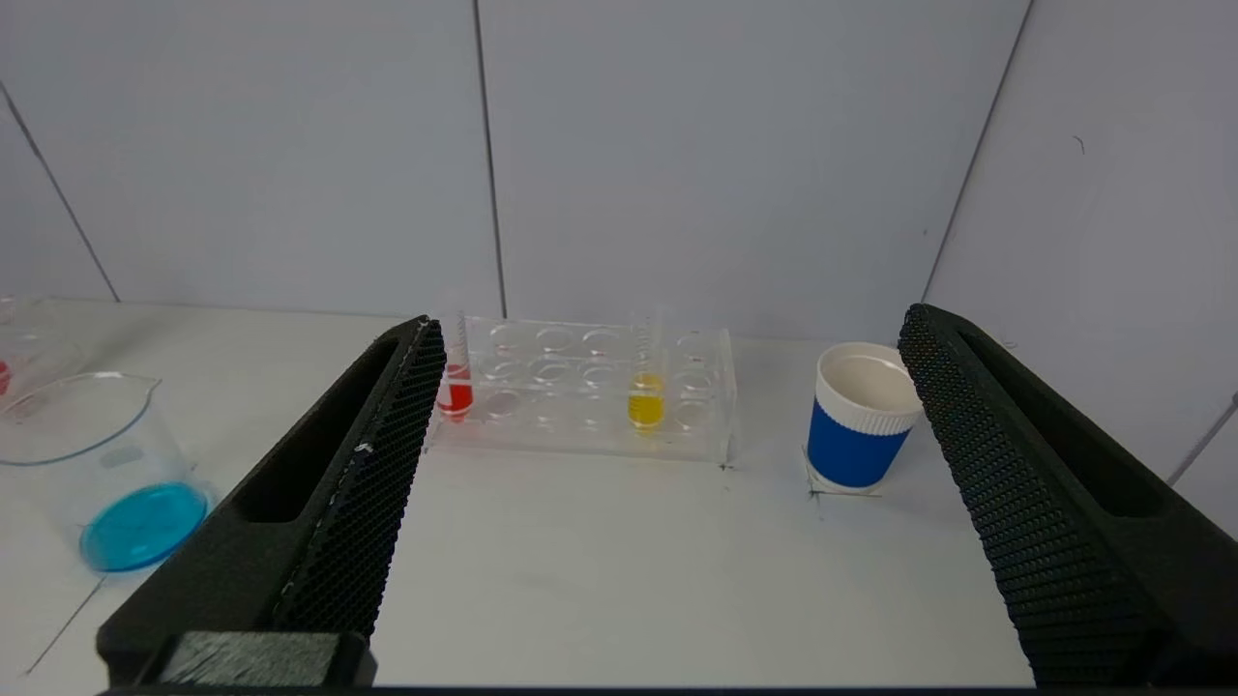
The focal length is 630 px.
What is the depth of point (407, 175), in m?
0.54
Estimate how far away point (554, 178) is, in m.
0.53
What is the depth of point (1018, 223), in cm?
44.8
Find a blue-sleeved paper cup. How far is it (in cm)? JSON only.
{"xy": [866, 404], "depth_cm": 43.7}
